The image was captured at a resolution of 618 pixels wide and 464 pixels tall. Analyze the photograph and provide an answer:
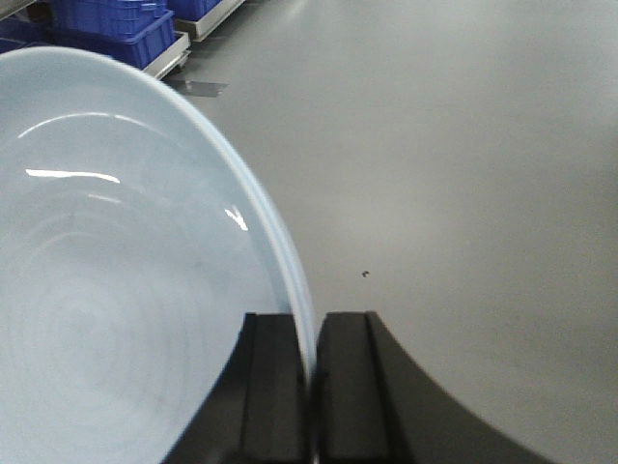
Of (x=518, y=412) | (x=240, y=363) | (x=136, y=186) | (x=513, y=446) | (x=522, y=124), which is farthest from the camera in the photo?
(x=522, y=124)

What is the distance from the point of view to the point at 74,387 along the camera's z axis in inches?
5.84

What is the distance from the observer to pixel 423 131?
1.80 meters

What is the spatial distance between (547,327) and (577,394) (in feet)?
0.58

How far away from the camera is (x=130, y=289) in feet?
0.48

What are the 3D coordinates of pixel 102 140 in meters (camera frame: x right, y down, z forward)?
(-0.061, -0.023, 0.143)

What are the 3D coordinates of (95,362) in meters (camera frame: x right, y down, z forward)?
(-0.065, 0.045, 0.148)

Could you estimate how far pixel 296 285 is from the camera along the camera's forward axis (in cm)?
11.0

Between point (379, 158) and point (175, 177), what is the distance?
162.9cm

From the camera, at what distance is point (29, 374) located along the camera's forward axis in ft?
0.50

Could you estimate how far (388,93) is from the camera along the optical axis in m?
1.99

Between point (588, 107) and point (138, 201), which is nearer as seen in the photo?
point (138, 201)

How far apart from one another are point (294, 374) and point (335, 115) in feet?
6.29

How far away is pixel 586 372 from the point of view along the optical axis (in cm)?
116.2

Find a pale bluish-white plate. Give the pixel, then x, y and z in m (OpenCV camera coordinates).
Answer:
(115,290), at (-0.059, 0.023, 0.147)

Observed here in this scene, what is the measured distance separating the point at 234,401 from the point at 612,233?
1.41 meters

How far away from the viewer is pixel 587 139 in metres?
1.71

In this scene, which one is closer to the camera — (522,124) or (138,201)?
(138,201)
